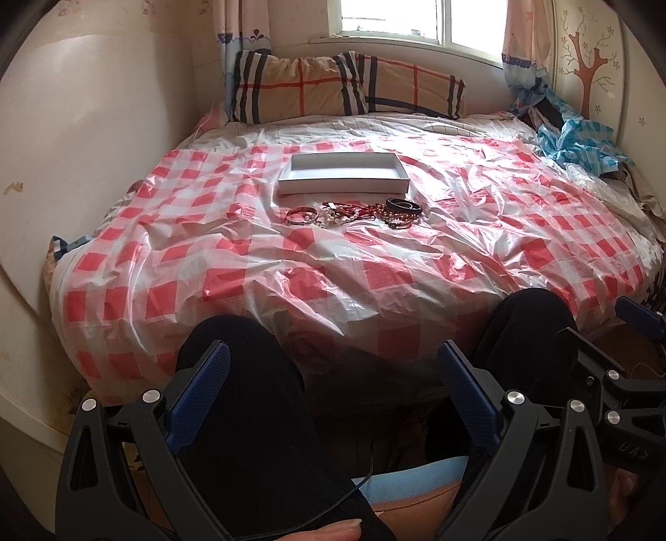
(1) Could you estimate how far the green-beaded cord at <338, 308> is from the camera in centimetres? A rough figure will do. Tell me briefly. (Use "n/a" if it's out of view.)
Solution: n/a
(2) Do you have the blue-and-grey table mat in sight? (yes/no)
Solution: No.
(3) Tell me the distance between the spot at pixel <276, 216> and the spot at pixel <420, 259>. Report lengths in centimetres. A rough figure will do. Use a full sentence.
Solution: In the real scene, the spot at pixel <276, 216> and the spot at pixel <420, 259> are separated by 29 centimeters, point to point.
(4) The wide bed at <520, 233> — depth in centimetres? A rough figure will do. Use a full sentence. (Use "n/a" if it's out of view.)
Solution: The z-distance from the camera to the wide bed at <520, 233> is 40 centimeters.
